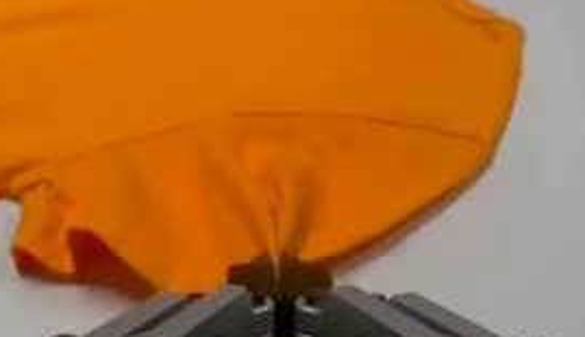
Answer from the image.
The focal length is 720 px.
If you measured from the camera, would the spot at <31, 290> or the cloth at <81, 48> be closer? The spot at <31, 290>
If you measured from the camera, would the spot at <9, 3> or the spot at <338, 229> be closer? The spot at <338, 229>
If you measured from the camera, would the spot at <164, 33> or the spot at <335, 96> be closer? The spot at <335, 96>
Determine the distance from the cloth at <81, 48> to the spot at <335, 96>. 142 millimeters
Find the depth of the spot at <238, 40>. 384 millimeters
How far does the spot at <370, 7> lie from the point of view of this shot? 418 millimeters
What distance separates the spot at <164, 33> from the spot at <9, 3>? 109 millimeters
